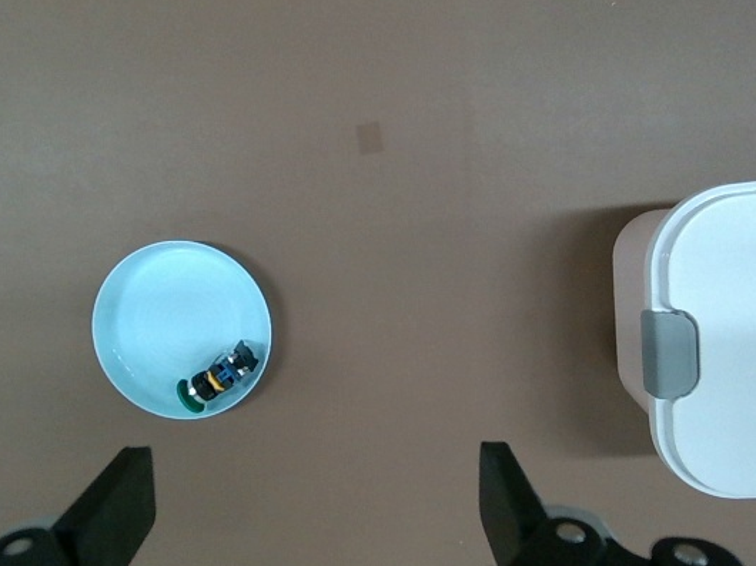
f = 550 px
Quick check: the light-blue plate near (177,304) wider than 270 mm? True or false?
False
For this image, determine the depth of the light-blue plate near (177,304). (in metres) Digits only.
0.573
